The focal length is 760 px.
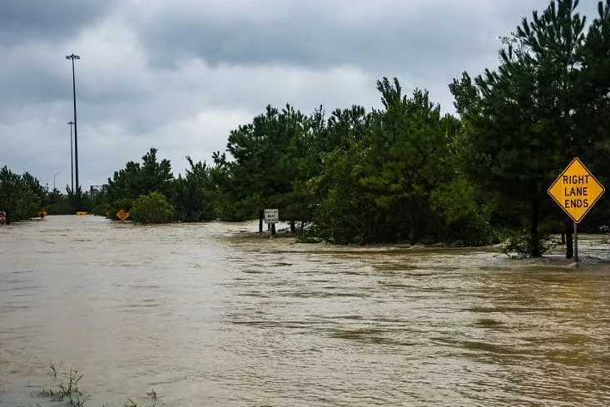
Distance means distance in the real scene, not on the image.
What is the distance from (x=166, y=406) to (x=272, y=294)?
373 inches

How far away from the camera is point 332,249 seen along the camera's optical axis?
3504 cm

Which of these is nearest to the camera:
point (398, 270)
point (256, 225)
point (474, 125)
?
point (398, 270)

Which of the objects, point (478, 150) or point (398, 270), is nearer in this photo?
point (398, 270)

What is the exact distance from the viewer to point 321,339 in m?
10.8

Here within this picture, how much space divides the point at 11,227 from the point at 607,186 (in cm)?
6560

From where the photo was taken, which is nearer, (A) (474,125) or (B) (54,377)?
(B) (54,377)

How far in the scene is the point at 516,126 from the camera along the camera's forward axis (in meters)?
26.2

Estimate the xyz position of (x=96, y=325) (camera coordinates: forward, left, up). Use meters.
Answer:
(12.79, 3.47, -2.03)

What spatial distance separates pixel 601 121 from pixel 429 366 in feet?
59.8

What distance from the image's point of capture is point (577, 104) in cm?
2495

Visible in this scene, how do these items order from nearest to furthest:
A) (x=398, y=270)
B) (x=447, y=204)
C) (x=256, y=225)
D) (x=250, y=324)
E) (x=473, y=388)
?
(x=473, y=388)
(x=250, y=324)
(x=398, y=270)
(x=447, y=204)
(x=256, y=225)

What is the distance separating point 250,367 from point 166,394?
4.52ft

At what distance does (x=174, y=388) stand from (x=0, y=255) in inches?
1063

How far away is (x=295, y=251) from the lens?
33.4 metres

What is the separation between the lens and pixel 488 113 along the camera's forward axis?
26.9 m

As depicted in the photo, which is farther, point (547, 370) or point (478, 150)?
point (478, 150)

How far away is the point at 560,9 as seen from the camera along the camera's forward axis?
26.5 m

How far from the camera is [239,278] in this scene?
20.8m

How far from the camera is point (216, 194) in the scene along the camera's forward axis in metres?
56.9

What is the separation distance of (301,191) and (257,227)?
25956mm

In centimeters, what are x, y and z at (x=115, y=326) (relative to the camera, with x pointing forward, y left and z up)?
(1250, 309, -201)

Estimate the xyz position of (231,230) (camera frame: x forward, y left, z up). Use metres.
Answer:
(64.79, 6.19, -2.26)
